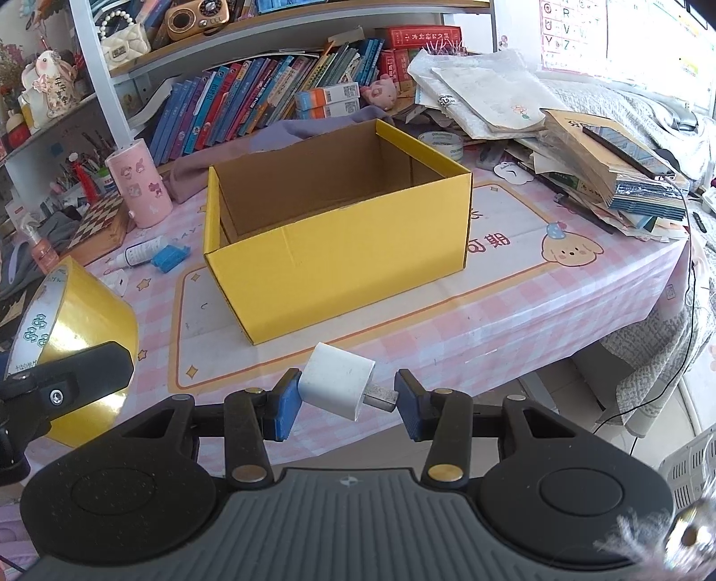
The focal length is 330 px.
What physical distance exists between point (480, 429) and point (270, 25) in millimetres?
875

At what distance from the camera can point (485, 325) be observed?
304 mm

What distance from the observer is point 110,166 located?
461 mm

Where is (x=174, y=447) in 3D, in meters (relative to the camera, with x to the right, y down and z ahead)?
(-0.038, 0.033, 0.061)

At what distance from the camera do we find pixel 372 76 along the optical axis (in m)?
0.71

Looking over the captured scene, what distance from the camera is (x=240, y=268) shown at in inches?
10.19

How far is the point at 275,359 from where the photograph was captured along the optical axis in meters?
0.31

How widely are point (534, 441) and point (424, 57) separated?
0.76 meters

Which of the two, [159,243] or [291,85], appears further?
[291,85]

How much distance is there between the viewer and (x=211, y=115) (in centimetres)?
67.8

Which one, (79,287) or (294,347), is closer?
(79,287)

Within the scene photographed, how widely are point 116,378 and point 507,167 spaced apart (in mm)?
608

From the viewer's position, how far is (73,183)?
700 mm

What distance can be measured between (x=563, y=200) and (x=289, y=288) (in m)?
0.43

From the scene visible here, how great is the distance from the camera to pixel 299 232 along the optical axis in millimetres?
254

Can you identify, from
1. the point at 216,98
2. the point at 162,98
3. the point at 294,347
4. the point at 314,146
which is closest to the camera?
the point at 294,347

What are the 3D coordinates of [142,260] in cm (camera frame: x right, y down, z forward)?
(-32.3, -5.8, 45.9)

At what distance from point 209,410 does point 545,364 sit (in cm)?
47.7

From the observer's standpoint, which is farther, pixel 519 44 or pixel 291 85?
pixel 519 44

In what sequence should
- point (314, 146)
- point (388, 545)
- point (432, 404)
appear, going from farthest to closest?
point (314, 146)
point (432, 404)
point (388, 545)

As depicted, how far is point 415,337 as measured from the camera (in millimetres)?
307

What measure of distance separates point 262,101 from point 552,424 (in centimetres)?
84.6

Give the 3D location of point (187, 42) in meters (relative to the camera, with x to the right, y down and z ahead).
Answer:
(-0.332, -0.535, 0.489)
